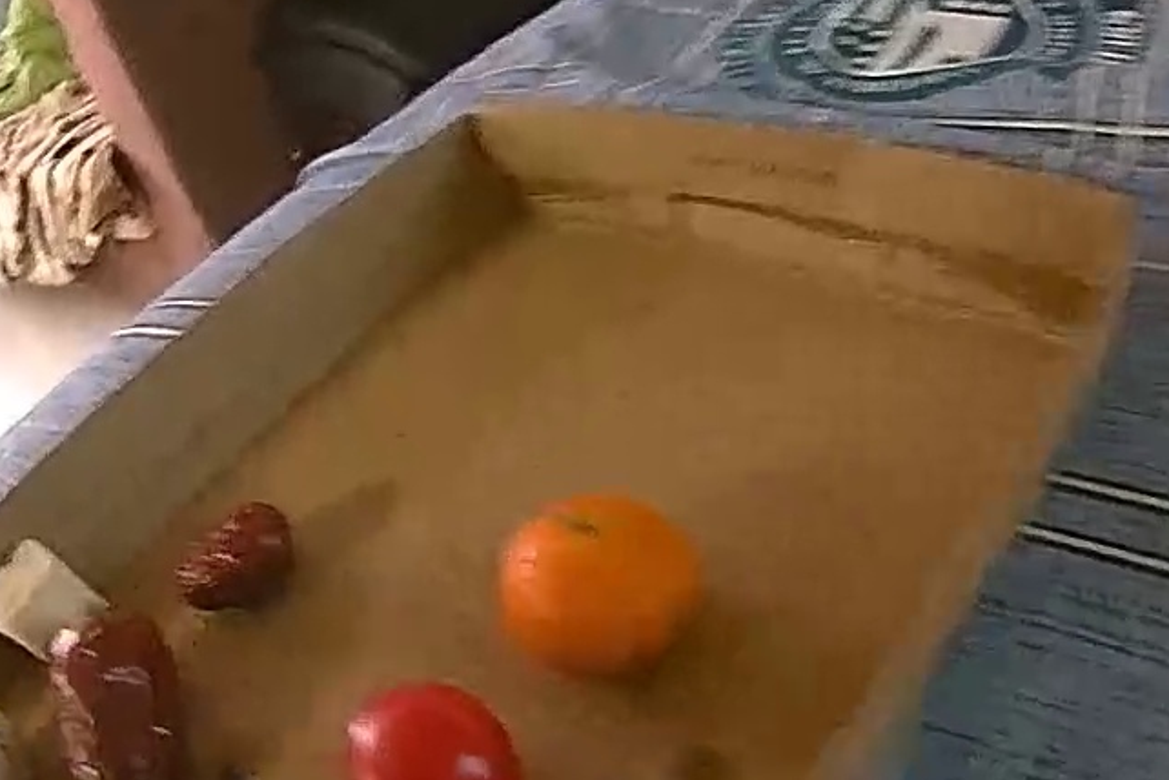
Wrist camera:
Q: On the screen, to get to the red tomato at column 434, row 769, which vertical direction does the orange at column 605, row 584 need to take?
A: Down
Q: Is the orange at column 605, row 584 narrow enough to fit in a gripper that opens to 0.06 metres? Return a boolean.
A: True
